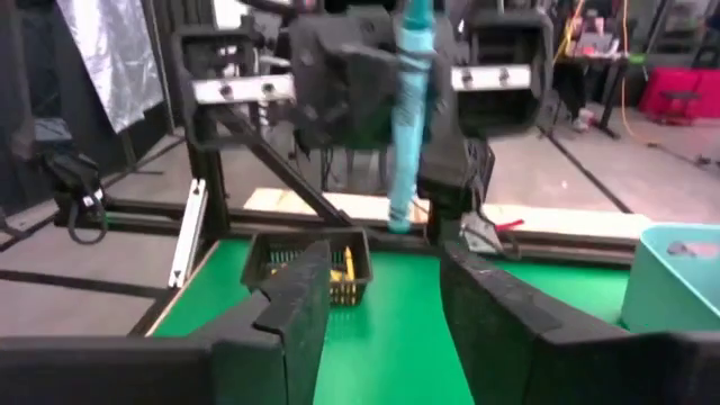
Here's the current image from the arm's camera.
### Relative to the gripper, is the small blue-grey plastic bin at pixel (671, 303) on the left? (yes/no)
no

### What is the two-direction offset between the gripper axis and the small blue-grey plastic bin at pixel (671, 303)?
The gripper should go 30.2 cm right and 16.6 cm down.

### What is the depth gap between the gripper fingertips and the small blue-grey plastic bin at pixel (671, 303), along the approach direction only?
20.6 cm in the pointing direction.

